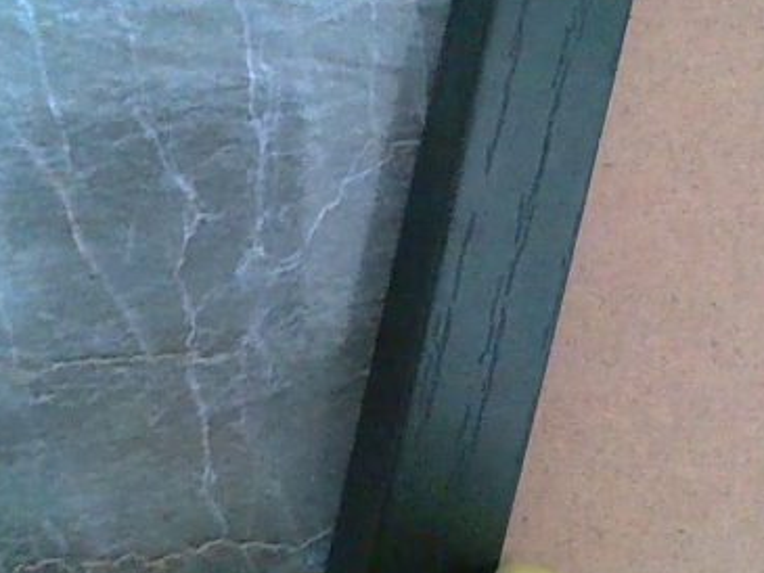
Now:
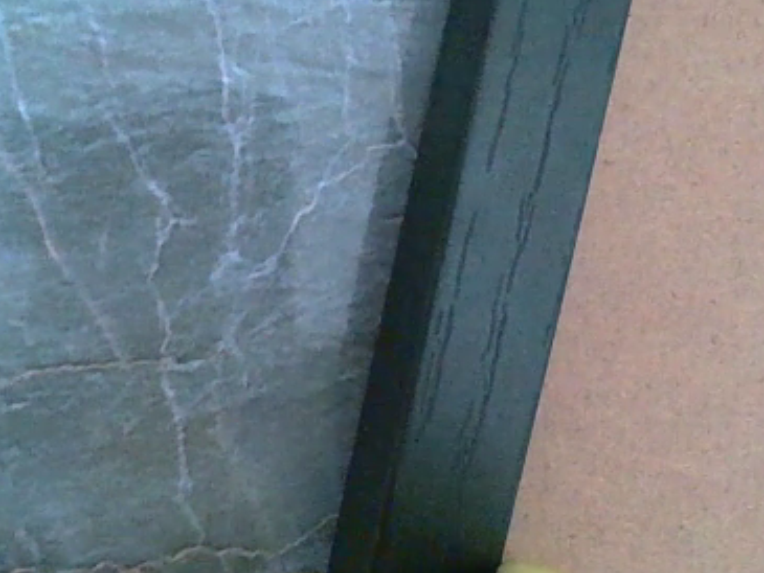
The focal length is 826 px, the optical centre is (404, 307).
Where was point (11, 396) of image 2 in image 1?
[38, 388]
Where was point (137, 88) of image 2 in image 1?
[164, 84]
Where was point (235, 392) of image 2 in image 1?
[259, 386]
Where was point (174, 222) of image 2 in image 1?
[200, 217]
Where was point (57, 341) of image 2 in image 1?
[84, 335]
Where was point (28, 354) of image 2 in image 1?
[55, 347]
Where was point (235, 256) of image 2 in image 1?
[260, 251]
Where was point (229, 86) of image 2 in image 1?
[255, 82]
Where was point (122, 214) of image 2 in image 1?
[149, 208]
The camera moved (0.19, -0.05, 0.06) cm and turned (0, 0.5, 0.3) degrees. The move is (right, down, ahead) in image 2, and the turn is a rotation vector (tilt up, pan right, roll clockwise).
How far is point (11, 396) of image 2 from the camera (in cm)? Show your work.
Same point in image 1: (38, 388)
Lens distortion: small
Corrected for the turn = (38, 388) rotated by (0, -0.5, -0.3) degrees = (30, 390)
Shift in x = 30 - 11 = 19 px
Pixels from centre = 30 - 404 = -374 px
Depth = (focal length * move right - pixels from centre * move ahead) / shift = (826 * 0.19 - (-374) * 0.06) / 19 = (156.94 - (-22.44)) / 19 = 179.38 / 19 = 9.4 cm
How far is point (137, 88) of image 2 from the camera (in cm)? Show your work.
Same point in image 1: (164, 84)
Lens distortion: small
Corrected for the turn = (164, 84) rotated by (0, -0.5, -0.3) degrees = (155, 85)
Shift in x = 155 - 137 = 18 px
Pixels from centre = 155 - 404 = -249 px
Depth = (focal length * move right - pixels from centre * move ahead) / shift = (826 * 0.19 - (-249) * 0.06) / 18 = (156.94 - (-14.94)) / 18 = 171.88 / 18 = 9.5 cm
